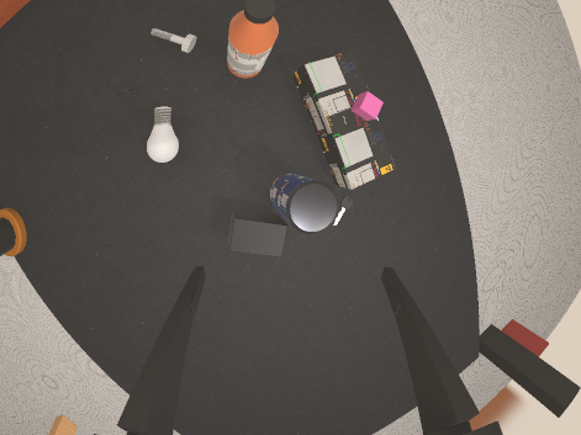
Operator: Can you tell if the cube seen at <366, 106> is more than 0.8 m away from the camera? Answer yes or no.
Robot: No
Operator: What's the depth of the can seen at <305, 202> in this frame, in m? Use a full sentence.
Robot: Measured from the camera, the can seen at <305, 202> is 0.319 m away.
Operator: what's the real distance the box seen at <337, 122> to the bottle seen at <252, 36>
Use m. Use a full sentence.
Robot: The bottle seen at <252, 36> lies at a distance from the box seen at <337, 122> of about 0.172 m.
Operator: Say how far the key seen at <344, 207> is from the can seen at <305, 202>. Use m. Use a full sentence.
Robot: The straight-line distance between the key seen at <344, 207> and the can seen at <305, 202> is 0.163 m.
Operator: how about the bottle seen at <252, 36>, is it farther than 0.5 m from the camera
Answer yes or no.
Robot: No
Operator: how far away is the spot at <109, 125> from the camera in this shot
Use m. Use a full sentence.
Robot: The distance from the camera to the spot at <109, 125> comes out to 0.345 m.
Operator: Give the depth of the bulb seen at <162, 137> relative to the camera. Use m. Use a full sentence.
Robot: The distance from the camera to the bulb seen at <162, 137> is 0.332 m.
